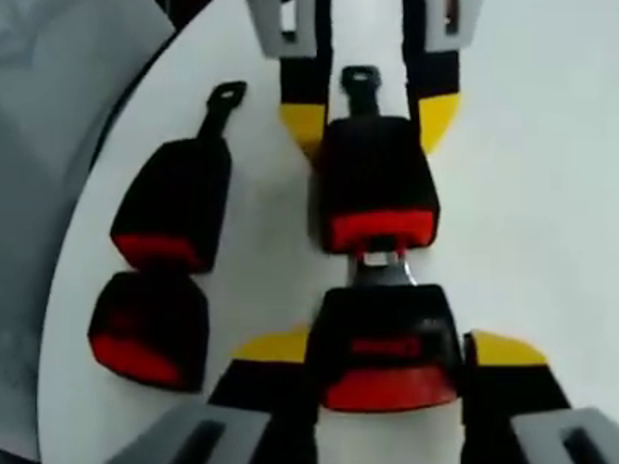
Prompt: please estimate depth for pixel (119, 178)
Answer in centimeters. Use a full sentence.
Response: Pixel (119, 178) sits 20.8 centimeters from the camera.

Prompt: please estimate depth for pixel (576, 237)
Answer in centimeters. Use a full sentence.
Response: Pixel (576, 237) sits 14.1 centimeters from the camera.

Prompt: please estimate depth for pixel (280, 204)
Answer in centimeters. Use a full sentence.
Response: Pixel (280, 204) sits 17.9 centimeters from the camera.

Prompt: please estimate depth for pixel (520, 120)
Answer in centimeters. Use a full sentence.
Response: Pixel (520, 120) sits 19.2 centimeters from the camera.

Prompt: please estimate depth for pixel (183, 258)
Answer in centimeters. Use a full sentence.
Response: Pixel (183, 258) sits 14.8 centimeters from the camera.

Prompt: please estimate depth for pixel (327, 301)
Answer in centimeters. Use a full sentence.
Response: Pixel (327, 301) sits 12.9 centimeters from the camera.

